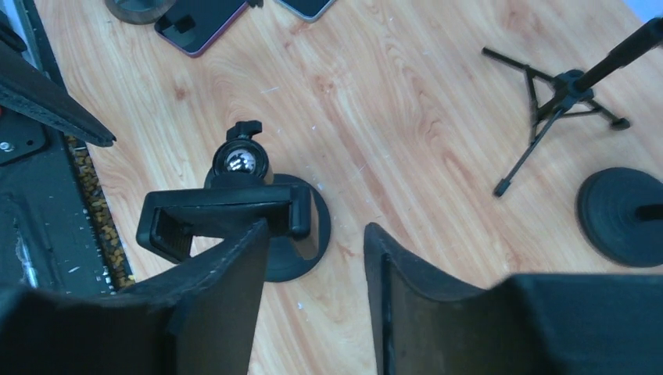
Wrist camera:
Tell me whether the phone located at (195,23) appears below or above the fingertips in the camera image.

Above

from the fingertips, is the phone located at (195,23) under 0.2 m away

No

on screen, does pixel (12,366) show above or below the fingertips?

Below

